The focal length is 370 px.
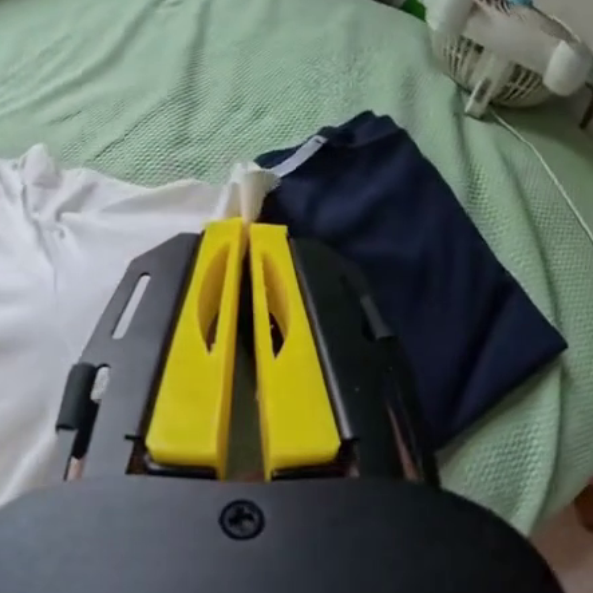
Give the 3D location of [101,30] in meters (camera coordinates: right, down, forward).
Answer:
(-0.344, -0.465, 0.492)

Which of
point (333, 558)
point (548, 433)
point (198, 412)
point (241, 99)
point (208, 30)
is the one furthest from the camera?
point (208, 30)

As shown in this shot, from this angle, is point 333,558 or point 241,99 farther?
point 241,99

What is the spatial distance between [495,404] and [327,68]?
1.443 ft

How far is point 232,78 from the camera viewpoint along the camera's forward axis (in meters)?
0.428

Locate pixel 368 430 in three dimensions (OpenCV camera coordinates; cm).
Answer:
(1.4, 2.5, 6.8)

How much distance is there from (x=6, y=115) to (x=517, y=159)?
0.666 meters

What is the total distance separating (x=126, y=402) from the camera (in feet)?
0.217

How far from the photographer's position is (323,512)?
5.2 cm

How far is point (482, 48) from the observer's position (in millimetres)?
373

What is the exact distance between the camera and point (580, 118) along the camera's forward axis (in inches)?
18.96

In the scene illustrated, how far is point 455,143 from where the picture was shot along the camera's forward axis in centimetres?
37.7

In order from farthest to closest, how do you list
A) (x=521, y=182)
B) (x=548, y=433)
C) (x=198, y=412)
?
1. (x=521, y=182)
2. (x=548, y=433)
3. (x=198, y=412)

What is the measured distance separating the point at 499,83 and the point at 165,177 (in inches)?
16.66

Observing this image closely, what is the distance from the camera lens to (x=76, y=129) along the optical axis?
36.2 centimetres

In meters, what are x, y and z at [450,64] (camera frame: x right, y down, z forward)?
(0.224, -0.311, 0.434)

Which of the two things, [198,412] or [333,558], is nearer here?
[333,558]

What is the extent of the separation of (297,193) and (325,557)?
0.281m

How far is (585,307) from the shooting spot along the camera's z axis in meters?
0.309

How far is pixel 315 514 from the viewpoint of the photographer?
5.1 centimetres

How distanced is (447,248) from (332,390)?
0.868 ft

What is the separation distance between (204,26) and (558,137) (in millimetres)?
570

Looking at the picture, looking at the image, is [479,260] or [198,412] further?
[479,260]
